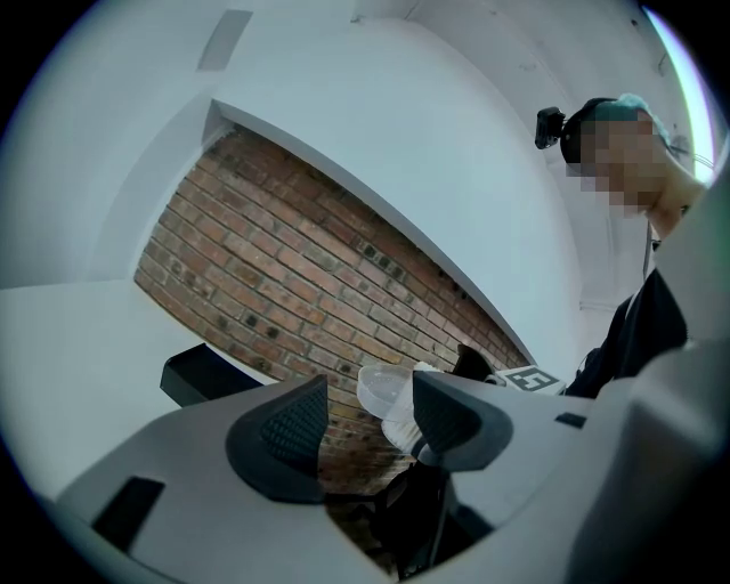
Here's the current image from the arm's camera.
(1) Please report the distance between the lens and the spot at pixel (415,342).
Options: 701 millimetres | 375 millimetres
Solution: 701 millimetres
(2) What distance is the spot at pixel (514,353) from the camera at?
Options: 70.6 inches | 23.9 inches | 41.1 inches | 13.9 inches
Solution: 41.1 inches
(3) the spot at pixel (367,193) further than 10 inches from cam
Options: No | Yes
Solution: Yes
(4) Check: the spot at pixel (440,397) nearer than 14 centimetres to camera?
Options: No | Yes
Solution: Yes
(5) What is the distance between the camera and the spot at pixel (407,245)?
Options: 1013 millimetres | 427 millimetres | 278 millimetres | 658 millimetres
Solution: 658 millimetres
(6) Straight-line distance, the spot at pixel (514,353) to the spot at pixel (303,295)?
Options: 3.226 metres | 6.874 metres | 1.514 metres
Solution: 1.514 metres
